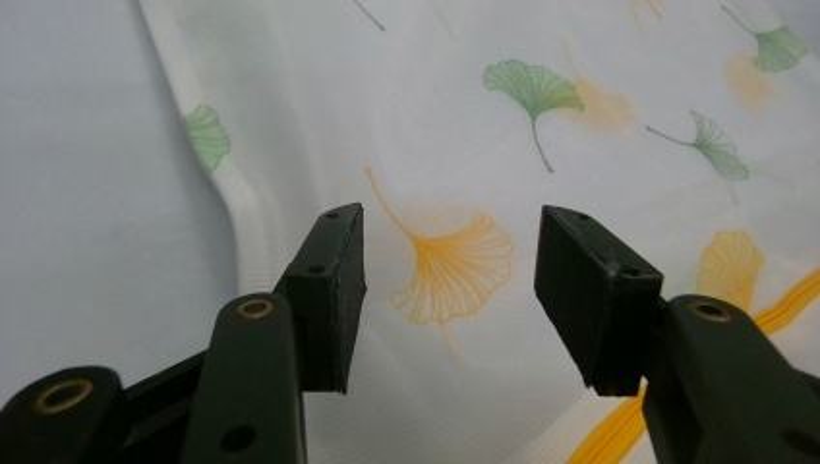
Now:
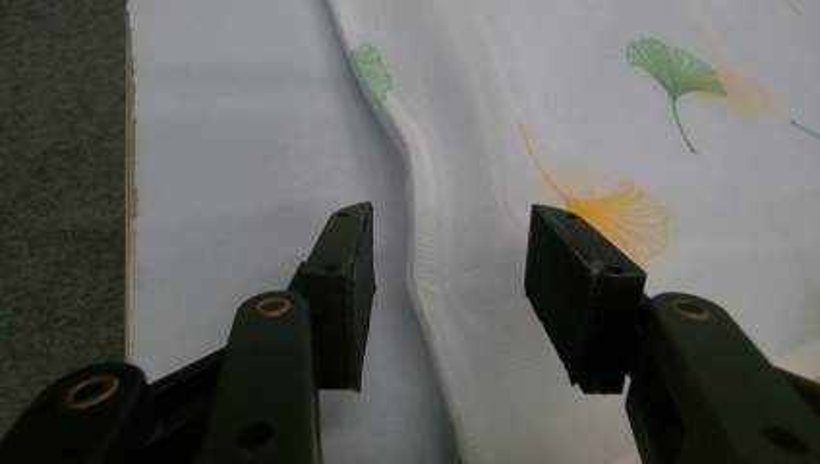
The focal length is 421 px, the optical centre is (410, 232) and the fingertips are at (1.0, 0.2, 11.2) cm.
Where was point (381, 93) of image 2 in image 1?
[215, 160]
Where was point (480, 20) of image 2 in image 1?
[327, 62]
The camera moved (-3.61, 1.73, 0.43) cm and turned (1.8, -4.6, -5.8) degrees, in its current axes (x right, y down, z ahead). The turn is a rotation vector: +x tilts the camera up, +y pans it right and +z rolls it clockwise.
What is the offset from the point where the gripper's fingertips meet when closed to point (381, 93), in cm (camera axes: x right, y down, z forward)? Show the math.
In image 1: (215, 160)
Lens distortion: small
With the camera's turn undone = (215, 160) rotated by (-1.8, 4.6, 5.8) degrees = (263, 159)
Shift in x = 263 - 381 = -118 px
Pixels from centre = 263 - 410 = -147 px
Depth = (focal length · move right - pixels from centre · move ahead) / shift = (421 · (-3.61) - (-147) · 0.43) / (-118) = (-1519.81 - (-63.21)) / (-118) = -1456.6 / (-118) = 12.3 cm
Right of the camera = (x - centre x) · depth / focal length = (381 - 410) · 12.3 / 421 = -0.8 cm
Down from the camera = (y - centre y) · depth / focal length = (93 - 232) · 12.3 / 421 = -4.1 cm
Offset = (right, down, depth) - fingertips = (-0.8, -4.1, 12.3) - (1.0, 0.2, 11.2) = (-1.8, -4.3, 1.1) cm
Would the fingertips close on that exact spot? no
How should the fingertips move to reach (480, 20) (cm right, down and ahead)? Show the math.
In image 1: (327, 62)
Lens distortion: small
With the camera's turn undone = (327, 62) rotated by (-1.8, 4.6, 5.8) degrees = (379, 73)
Shift in x = 379 - 480 = -101 px
Pixels from centre = 379 - 410 = -31 px
Depth = (focal length · move right - pixels from centre · move ahead) / shift = (421 · (-3.61) - (-31) · 0.43) / (-101) = (-1519.81 - (-13.33)) / (-101) = -1506.48 / (-101) = 14.9 cm
Right of the camera = (x - centre x) · depth / focal length = (480 - 410) · 14.9 / 421 = 2.5 cm
Down from the camera = (y - centre y) · depth / focal length = (20 - 232) · 14.9 / 421 = -7.5 cm
Offset = (right, down, depth) - fingertips = (2.5, -7.5, 14.9) - (1.0, 0.2, 11.2) = (1.5, -7.7, 3.7) cm
Would the fingertips close on that exact spot? no
